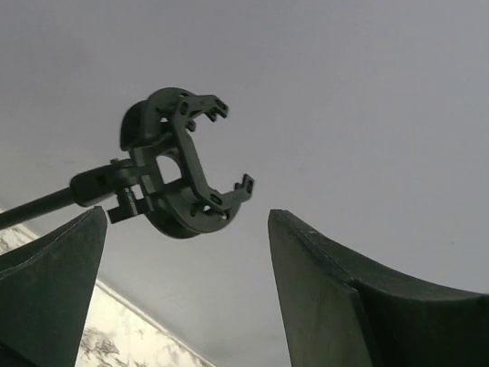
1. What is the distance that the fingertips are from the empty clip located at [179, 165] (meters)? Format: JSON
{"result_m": 0.083}
